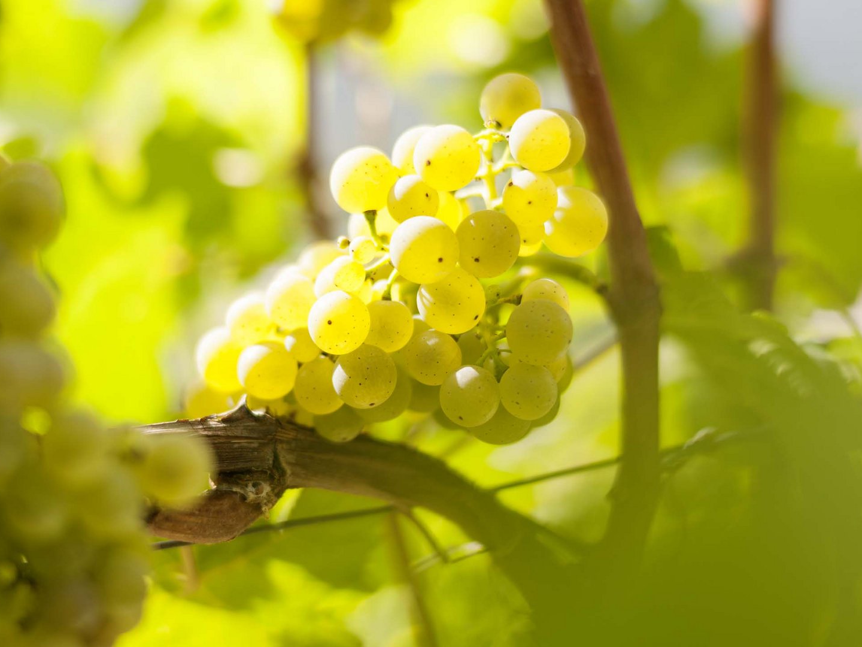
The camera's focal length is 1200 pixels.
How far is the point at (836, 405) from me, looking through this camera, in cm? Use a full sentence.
In camera coordinates, the point at (836, 405) has a depth of 29.6 cm.

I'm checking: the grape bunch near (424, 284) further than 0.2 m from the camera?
yes

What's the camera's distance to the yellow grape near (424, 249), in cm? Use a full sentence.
The z-distance from the camera to the yellow grape near (424, 249) is 25.7 cm.

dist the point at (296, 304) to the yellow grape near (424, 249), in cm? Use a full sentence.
The actual distance between the point at (296, 304) and the yellow grape near (424, 249) is close to 4.0 cm.

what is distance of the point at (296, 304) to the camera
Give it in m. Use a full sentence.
Relative to the camera, the point at (296, 304) sits at a depth of 0.283 m.

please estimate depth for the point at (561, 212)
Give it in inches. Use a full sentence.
The point at (561, 212) appears at a camera distance of 11.2 in.

